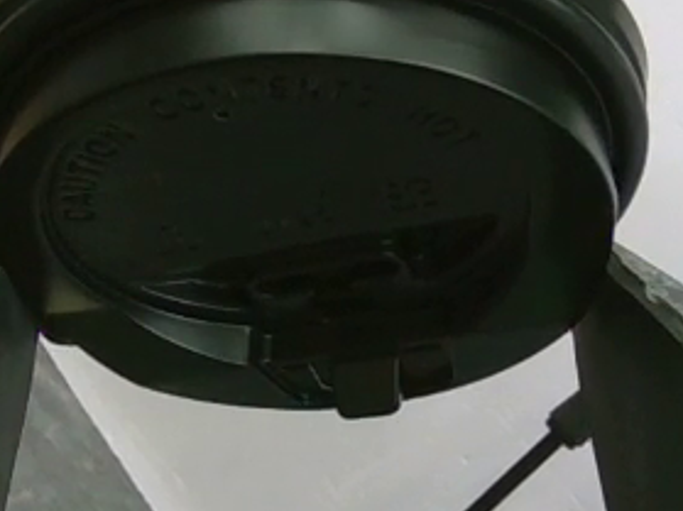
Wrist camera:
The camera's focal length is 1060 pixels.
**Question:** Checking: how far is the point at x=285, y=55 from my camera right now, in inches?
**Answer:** Somewhere near 4.0 in.

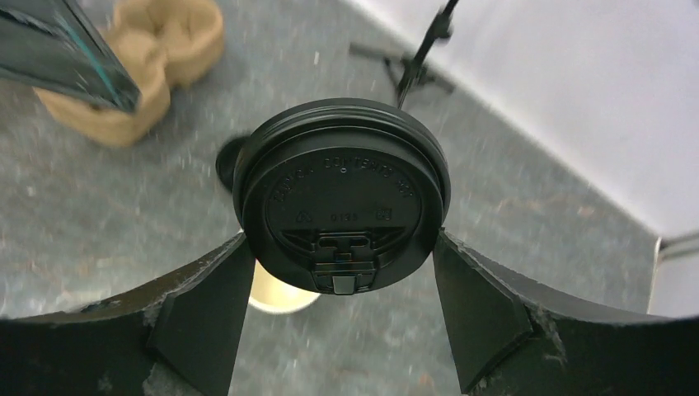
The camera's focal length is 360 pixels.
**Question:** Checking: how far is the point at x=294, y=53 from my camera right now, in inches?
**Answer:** Somewhere near 21.6 in.

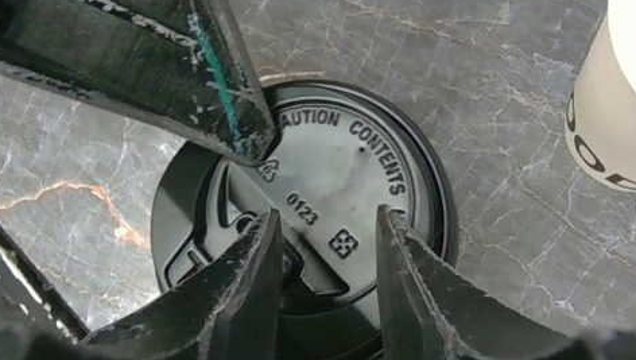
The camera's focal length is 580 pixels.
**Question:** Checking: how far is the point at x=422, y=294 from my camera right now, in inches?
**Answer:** Somewhere near 3.6 in.

